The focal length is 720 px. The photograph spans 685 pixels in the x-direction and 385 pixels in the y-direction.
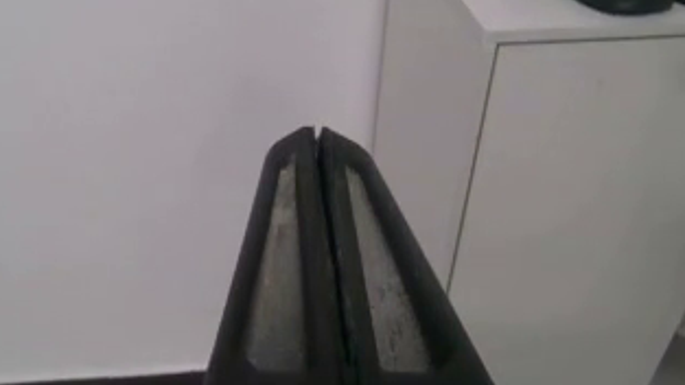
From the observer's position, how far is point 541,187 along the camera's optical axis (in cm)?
57.1

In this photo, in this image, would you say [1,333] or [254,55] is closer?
[254,55]

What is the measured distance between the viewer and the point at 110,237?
33.44 inches

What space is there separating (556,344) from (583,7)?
337 millimetres

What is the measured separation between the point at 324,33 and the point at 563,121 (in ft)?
0.995

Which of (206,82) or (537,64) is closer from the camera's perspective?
(537,64)

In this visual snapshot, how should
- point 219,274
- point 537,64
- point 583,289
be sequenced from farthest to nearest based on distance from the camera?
point 219,274 → point 583,289 → point 537,64

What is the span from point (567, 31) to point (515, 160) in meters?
0.103

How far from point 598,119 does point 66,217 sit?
59.1 cm

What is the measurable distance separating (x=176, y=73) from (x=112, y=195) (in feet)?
0.577

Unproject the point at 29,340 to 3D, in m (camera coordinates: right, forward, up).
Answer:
(-0.427, 0.925, -0.201)

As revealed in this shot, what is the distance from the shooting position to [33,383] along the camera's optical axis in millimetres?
962

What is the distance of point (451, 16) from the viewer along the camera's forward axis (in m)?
0.542

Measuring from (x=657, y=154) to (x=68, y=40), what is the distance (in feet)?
1.794

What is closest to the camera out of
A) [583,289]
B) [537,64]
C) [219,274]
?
[537,64]

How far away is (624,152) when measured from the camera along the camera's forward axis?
56.7cm

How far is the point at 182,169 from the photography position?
0.813m

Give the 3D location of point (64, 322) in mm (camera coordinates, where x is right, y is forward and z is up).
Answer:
(-375, 918, -175)

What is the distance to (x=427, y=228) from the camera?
0.631 metres

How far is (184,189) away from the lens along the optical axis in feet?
2.721

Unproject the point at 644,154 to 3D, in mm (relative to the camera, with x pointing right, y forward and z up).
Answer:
(227, 574, 30)

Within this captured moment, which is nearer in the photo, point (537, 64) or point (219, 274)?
point (537, 64)

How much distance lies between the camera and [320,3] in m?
0.731
